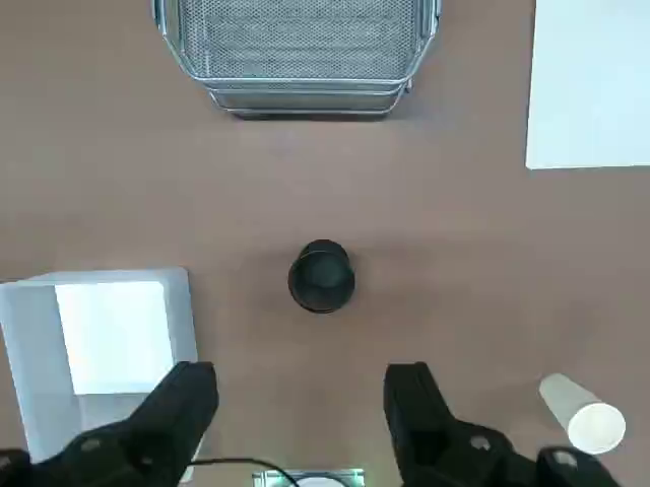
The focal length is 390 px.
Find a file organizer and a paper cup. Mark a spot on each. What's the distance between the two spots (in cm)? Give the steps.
File organizer: pixel (299, 46), depth ≈ 55.0 cm
Paper cup: pixel (584, 421), depth ≈ 55.2 cm
Difference across the image ≈ 66.8 cm
Depth difference = 55.2 - 55.0 = 0.2 cm
Straight-line distance = √(difference across the image² + depth difference²) = √(66.8² + 0.2²) = 66.8 cm
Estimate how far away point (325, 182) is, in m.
0.596
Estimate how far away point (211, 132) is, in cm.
58.5
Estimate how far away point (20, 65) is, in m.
0.572
